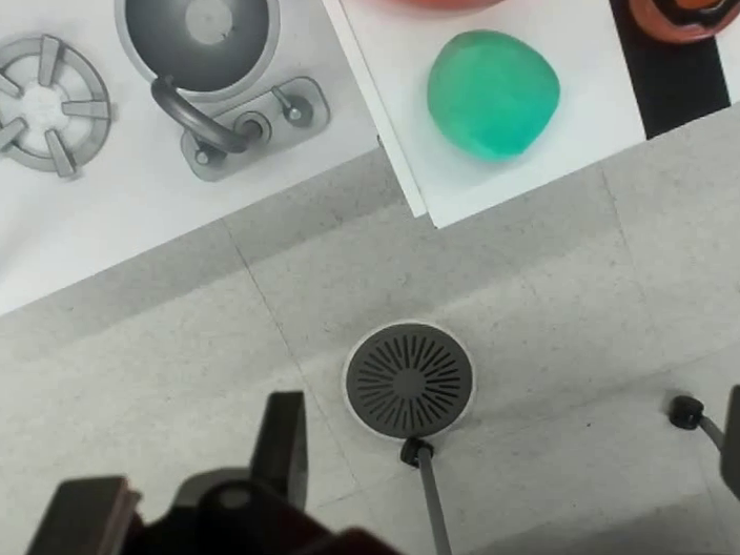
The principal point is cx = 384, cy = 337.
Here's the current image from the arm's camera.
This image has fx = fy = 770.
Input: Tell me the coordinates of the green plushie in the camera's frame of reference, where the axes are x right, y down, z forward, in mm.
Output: (57, -120, 377)
